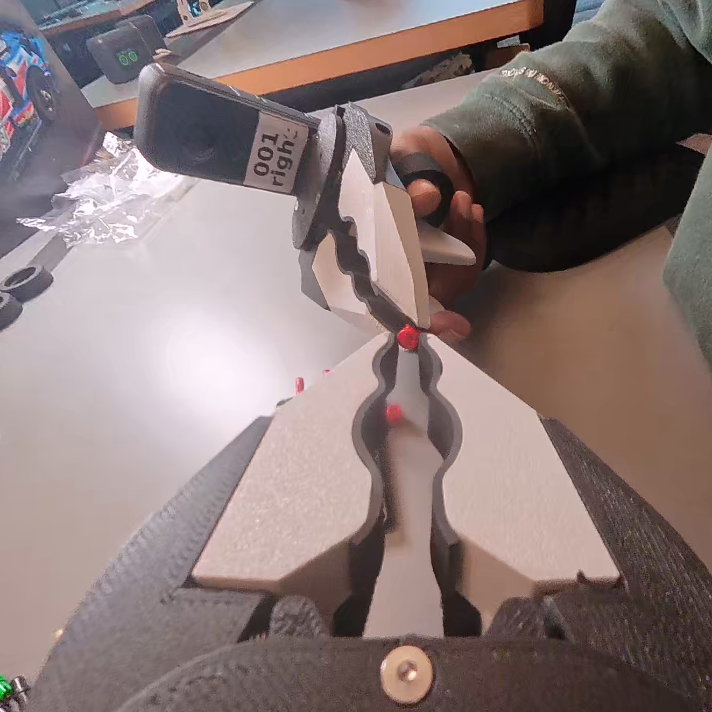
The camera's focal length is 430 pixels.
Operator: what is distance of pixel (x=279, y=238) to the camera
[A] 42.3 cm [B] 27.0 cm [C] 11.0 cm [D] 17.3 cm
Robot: A
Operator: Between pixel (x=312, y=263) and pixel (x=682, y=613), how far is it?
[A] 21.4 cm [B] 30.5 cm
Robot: A
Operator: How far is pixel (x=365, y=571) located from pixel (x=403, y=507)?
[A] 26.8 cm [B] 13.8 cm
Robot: B
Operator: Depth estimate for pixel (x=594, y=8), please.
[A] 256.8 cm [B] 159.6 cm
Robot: A
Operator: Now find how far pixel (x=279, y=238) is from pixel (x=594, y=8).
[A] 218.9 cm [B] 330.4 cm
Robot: B
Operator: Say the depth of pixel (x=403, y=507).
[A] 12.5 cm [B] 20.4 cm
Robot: B
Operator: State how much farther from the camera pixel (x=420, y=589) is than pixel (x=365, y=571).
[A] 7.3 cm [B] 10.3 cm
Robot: B
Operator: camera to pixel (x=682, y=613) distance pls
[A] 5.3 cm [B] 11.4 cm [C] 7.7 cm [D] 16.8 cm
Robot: A
